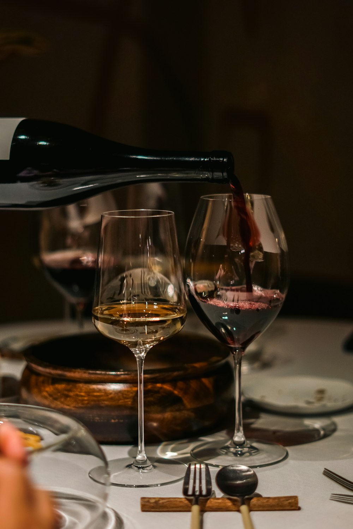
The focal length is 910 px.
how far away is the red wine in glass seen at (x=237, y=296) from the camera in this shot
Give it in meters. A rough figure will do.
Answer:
0.79 meters
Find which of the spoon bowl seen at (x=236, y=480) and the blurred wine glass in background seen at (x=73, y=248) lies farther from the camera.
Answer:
the blurred wine glass in background
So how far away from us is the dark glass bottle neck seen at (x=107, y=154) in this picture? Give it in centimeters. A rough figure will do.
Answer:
90 centimeters
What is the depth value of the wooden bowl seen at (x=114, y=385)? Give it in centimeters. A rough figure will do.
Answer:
80 centimeters
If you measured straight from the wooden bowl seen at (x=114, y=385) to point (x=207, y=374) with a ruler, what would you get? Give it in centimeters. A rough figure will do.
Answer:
9 centimeters
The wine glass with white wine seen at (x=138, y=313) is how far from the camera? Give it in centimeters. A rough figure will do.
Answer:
77 centimeters
